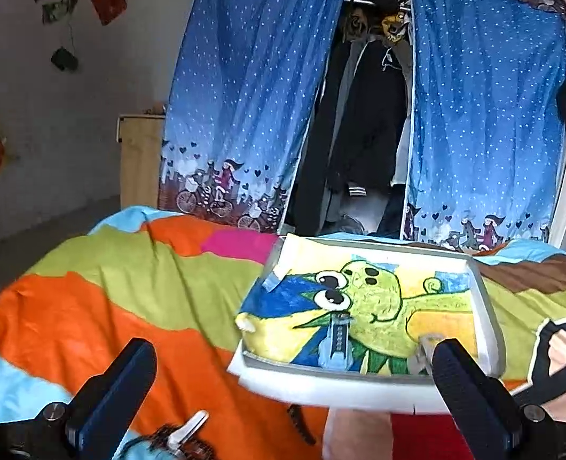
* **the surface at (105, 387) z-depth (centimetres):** 7.2
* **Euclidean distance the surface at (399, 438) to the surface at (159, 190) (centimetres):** 127.4
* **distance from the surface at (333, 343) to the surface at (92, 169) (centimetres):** 238.9
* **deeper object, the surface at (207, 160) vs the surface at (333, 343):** surface at (207, 160)
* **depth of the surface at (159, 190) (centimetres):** 132.1
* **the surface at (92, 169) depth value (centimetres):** 213.7
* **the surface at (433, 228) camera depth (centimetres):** 115.6
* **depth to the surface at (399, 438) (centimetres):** 31.2
